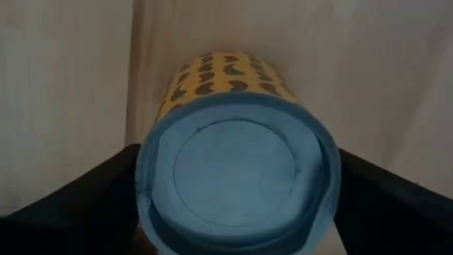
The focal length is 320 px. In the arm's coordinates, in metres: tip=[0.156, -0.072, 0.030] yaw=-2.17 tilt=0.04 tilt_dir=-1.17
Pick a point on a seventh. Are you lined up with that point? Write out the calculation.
Seventh: pixel (232, 165)
Going straight down, the gripper lands at: (240, 164)
Offset right in the picture ~ -0.003 m
Offset up in the picture ~ 0.005 m
Picture right, in the arm's axes = (cos(yaw), sin(yaw)) = (cos(-2.17), sin(-2.17)) = (-0.564, -0.826)
Picture up, in the arm's axes = (-sin(yaw), cos(yaw)) = (0.826, -0.564)
Move = offset right * picture right + offset up * picture up = -0.003 * (-0.564, -0.826) + 0.005 * (0.826, -0.564) = (0.006, 0.000) m
Target = tip + move = (0.156, -0.072) + (0.006, 0.000) = (0.162, -0.072) m
Length of the move = sqrt(0.006**2 + 0.000**2) = 0.006 m
Lined up (within 0.02 m)? 0.006 < 0.02, so yes
